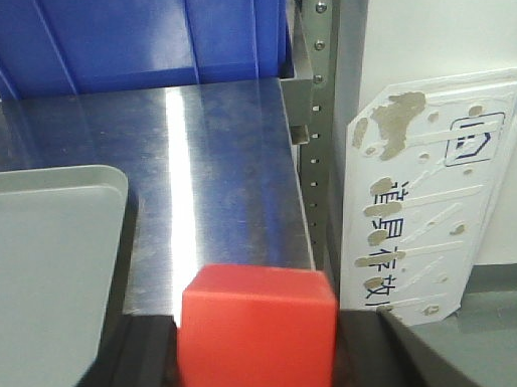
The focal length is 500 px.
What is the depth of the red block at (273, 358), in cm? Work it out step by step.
True span ≈ 3.1 cm
Edges: (177, 351), (332, 363)
Span in pixels = sqrt((332 - 177)^2 + (363 - 351)^2) = 155 px
Depth = focal length * true span / span in pixels = 500 * 3.1 / 155 = 10.0 cm
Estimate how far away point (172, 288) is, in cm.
33.8
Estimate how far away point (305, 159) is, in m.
0.776
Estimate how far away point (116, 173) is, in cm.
39.7
